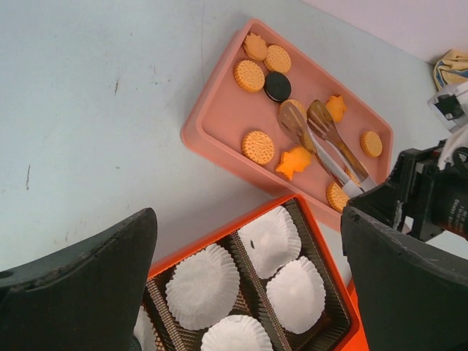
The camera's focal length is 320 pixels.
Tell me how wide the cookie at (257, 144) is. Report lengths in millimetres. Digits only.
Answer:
49
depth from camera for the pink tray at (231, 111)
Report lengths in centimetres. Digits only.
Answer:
43.2
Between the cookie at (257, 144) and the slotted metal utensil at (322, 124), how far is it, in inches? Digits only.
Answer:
4.6
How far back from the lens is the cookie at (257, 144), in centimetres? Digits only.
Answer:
42.6
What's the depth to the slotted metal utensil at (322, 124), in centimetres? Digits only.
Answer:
47.7
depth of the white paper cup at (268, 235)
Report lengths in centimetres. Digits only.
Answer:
43.0
